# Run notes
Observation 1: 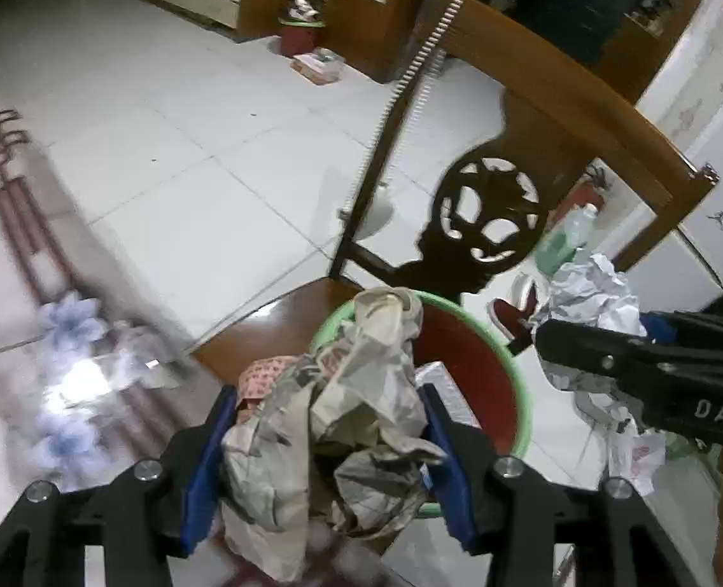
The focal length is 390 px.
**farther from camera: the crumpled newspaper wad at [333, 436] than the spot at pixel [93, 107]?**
no

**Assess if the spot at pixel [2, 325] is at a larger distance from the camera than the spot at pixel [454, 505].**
yes

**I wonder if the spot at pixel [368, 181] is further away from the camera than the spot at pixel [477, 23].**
yes

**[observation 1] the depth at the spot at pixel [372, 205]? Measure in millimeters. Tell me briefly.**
662 millimeters.

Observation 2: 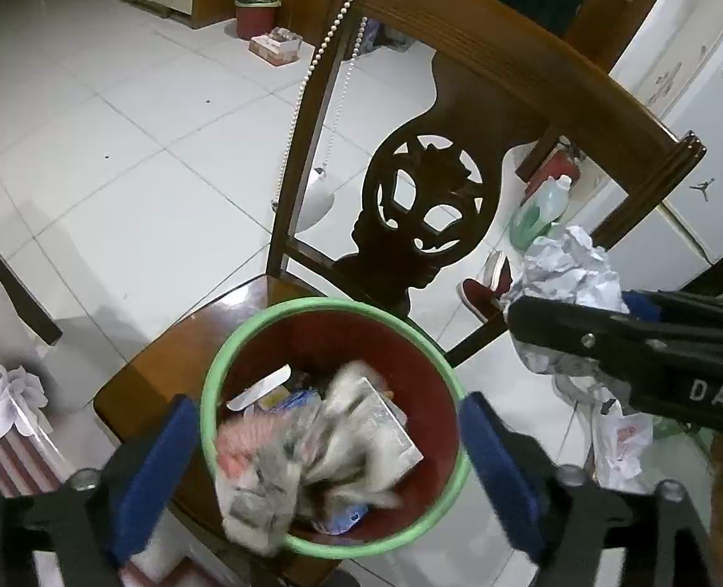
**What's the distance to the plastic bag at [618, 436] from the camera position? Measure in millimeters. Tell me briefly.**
Its depth is about 1129 millimeters.

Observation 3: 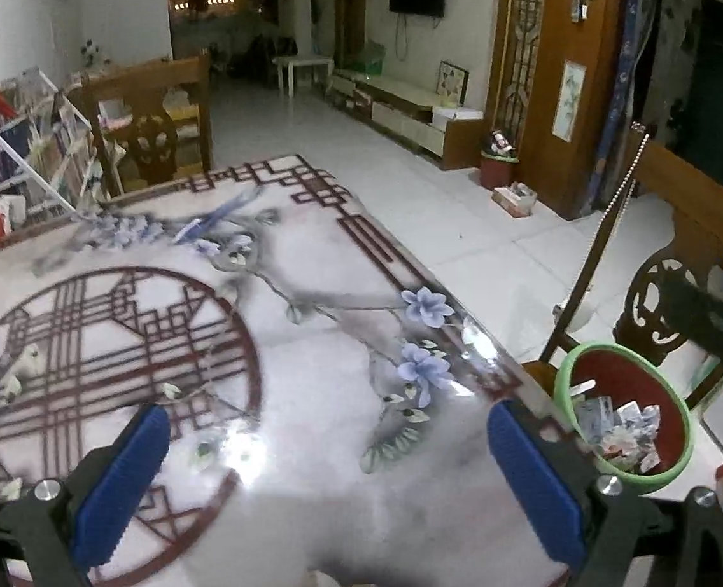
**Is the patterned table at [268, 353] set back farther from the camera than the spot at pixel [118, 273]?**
no

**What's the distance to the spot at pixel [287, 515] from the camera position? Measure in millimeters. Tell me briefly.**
It's 261 millimeters away.

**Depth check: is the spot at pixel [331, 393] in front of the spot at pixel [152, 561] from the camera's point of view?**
no

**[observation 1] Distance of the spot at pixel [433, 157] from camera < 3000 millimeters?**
yes

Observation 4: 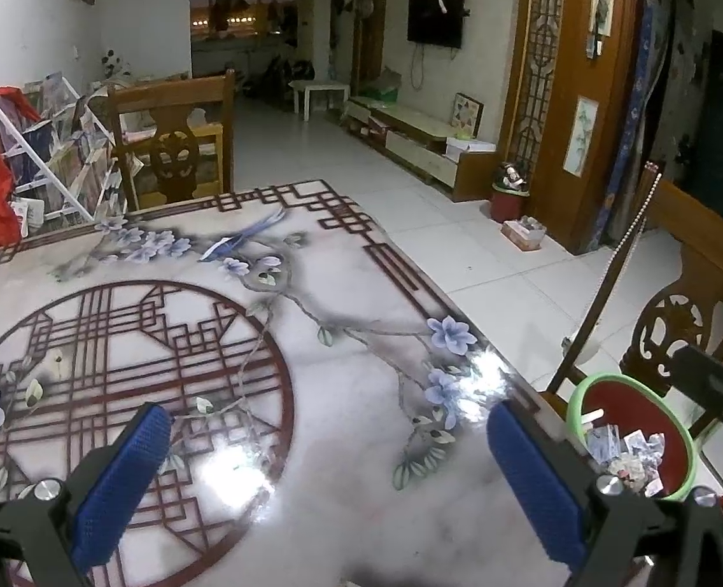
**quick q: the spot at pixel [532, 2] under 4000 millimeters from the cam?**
yes

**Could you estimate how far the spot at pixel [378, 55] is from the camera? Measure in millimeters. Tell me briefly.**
It's about 3571 millimeters away.

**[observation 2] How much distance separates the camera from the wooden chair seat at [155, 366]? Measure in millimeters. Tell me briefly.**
Around 524 millimeters.

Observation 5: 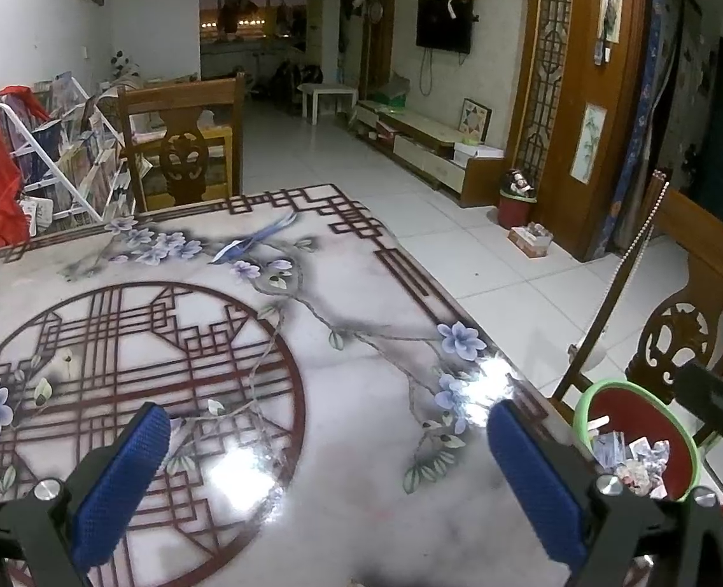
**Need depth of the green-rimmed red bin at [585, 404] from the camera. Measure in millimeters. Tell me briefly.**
It's 465 millimeters away.

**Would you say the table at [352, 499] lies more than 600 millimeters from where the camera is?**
no

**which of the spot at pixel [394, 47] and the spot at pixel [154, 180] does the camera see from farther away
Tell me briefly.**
The spot at pixel [394, 47] is deeper.

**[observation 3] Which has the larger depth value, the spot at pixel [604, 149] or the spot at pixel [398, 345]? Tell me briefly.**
The spot at pixel [604, 149] is further.

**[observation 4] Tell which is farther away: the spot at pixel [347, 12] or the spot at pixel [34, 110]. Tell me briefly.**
The spot at pixel [347, 12] sits farther back.

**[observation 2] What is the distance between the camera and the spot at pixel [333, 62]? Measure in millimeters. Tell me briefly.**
Its depth is about 389 millimeters.

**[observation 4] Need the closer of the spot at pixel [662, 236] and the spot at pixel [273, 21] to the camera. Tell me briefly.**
The spot at pixel [662, 236] sits closer.

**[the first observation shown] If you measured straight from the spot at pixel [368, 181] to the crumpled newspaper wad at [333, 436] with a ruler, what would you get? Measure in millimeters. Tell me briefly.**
Roughly 528 millimeters in a straight line.

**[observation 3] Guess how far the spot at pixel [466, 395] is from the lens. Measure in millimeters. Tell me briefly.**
About 357 millimeters from the camera.

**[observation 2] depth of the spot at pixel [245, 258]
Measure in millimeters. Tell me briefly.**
I'd say 1136 millimeters.

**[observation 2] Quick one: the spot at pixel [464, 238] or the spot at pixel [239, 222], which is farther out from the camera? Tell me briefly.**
It's the spot at pixel [239, 222].

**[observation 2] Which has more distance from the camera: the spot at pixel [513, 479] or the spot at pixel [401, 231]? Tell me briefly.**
Probably the spot at pixel [401, 231].

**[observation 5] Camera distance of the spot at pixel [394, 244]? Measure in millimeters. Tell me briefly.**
Maybe 631 millimeters.

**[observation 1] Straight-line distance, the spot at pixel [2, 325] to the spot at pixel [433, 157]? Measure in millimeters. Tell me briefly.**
Straight line: 1788 millimeters.

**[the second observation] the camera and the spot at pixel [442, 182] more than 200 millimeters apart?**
yes

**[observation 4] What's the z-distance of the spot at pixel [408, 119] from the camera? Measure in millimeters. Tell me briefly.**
About 3001 millimeters from the camera.

